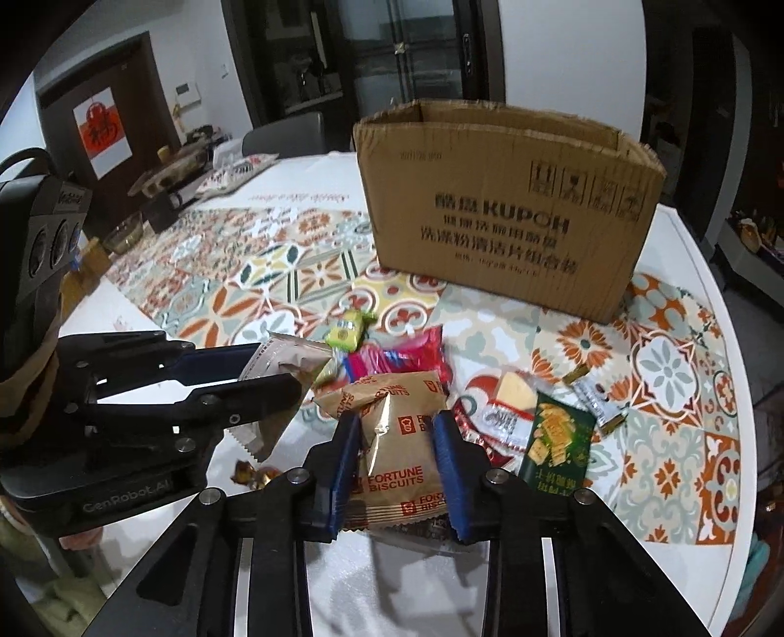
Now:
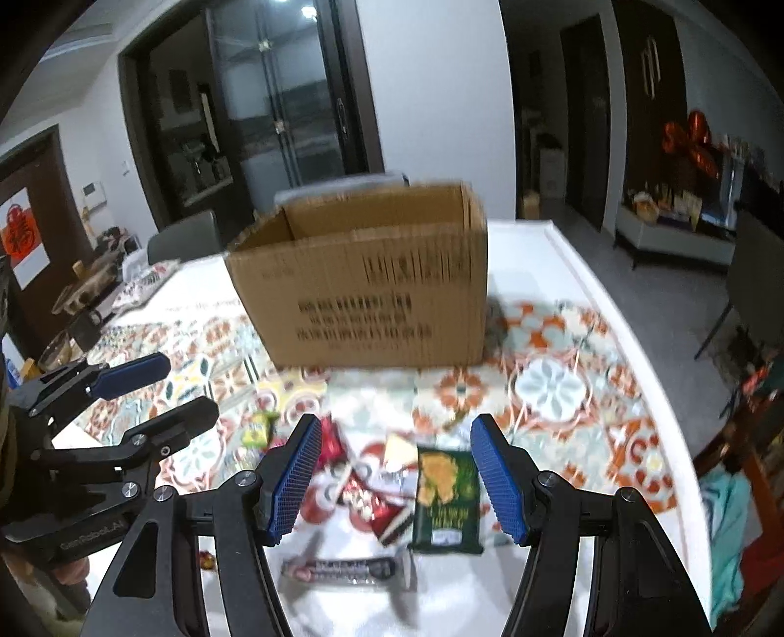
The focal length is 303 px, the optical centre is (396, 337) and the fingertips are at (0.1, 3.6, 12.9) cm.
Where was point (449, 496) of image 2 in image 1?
[561, 458]
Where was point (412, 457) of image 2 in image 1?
[530, 403]
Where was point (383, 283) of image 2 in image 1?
[545, 196]
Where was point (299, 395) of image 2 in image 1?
[403, 302]
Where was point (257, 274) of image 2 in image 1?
[394, 151]
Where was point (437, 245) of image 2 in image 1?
[616, 172]
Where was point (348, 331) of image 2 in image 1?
[485, 242]
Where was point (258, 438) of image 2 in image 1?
[346, 339]
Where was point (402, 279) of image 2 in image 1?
[567, 198]
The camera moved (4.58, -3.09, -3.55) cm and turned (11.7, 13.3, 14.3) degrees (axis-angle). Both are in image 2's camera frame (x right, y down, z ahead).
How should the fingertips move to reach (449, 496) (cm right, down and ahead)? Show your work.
Match in image 1: (561, 458)
Lens distortion: too large to triangulate
Depth by eye: about 19.5 cm
Right of the camera: about 3.8 cm
Down from the camera: about 11.4 cm
Offset = (right, down, depth) - fingertips = (3.8, 11.4, 19.5) - (0.1, 3.6, 12.9) = (3.7, 7.8, 6.6) cm
Between the fingers? no
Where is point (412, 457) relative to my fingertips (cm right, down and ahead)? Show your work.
Match in image 1: (530, 403)
Lens distortion: too large to triangulate
Depth by eye: about 22.9 cm
Right of the camera: about 1.3 cm
Down from the camera: about 9.6 cm
Offset = (right, down, depth) - fingertips = (1.3, 9.6, 22.9) - (0.1, 3.6, 12.9) = (1.2, 6.0, 10.0) cm
Between the fingers? no
